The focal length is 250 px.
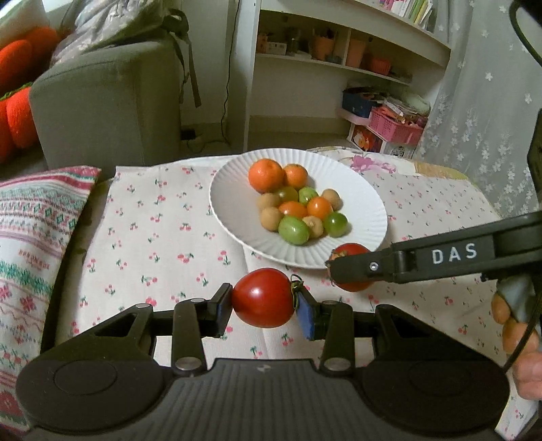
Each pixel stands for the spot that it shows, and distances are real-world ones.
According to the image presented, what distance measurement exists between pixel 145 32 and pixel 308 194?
52.6 cm

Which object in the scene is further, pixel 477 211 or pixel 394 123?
pixel 394 123

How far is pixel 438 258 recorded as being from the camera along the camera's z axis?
85 mm

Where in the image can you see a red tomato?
(263, 297)

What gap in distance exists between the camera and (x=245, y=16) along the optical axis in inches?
25.20

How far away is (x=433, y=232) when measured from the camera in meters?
0.341

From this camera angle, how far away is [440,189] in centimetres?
44.6

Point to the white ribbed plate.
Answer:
(234, 204)

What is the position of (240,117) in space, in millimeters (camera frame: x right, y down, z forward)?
(-84, -422, 866)

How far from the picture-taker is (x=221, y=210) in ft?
0.851

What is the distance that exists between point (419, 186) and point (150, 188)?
19.44 inches

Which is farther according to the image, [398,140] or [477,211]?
[398,140]

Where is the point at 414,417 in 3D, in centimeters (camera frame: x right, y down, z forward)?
(3.2, 4.0, 3.5)

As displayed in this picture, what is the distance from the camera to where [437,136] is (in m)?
0.904

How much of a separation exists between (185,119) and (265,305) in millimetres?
1170

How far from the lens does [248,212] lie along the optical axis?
0.948 ft

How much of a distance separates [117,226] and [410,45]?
118.1 cm

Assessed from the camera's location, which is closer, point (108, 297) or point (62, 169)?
point (108, 297)

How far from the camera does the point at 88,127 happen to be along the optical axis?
10.89 inches

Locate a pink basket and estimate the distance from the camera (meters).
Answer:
(396, 126), 0.988 meters
